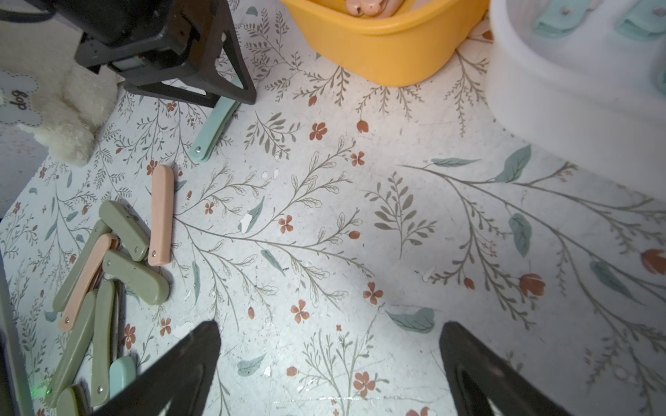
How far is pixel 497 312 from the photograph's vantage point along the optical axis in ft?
0.434

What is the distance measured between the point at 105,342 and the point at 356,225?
257 millimetres

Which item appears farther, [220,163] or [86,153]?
[86,153]

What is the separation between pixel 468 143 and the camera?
0.524 feet

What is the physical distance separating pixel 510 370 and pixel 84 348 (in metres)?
0.353

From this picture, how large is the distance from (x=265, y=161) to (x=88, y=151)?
0.958ft

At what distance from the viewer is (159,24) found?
136mm

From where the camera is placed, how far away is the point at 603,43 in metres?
0.143

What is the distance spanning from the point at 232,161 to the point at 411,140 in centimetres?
16.8

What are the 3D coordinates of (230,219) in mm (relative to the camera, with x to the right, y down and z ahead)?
(-91, 14, 215)

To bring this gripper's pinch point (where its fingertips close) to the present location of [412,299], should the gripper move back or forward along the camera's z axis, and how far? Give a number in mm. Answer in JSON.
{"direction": "forward", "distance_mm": 53}

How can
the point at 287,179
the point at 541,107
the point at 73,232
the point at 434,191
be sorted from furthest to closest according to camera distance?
the point at 73,232 > the point at 287,179 > the point at 434,191 > the point at 541,107

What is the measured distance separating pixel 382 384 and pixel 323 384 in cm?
3.9

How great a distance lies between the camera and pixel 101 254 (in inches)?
9.75

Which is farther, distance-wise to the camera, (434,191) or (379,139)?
(379,139)

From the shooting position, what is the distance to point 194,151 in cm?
24.5

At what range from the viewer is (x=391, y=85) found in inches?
7.19

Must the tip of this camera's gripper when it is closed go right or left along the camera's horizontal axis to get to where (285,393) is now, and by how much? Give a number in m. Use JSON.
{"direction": "left", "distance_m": 0.031}

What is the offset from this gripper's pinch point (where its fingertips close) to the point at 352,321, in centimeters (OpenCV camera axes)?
(1.5, 2.3, 6.2)

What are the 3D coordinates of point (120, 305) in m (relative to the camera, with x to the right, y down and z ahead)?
(-0.210, 0.096, 0.235)

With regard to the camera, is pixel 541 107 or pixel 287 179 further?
pixel 287 179

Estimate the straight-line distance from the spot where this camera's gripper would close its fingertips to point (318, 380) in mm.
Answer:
85

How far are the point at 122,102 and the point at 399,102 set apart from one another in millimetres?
385

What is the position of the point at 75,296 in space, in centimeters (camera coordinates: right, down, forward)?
(-26.9, 9.2, 24.6)

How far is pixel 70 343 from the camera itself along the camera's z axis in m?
0.233

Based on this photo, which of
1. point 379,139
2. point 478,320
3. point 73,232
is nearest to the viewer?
point 478,320

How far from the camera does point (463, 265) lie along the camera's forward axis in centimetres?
14.3
